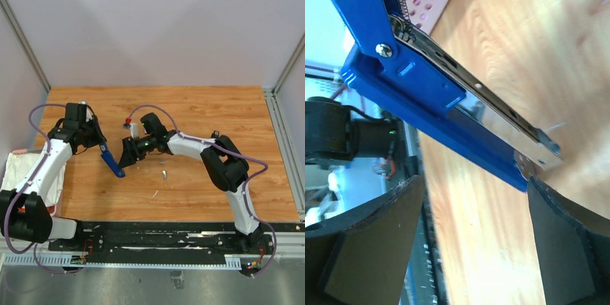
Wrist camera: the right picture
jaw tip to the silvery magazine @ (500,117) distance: 1.8 in
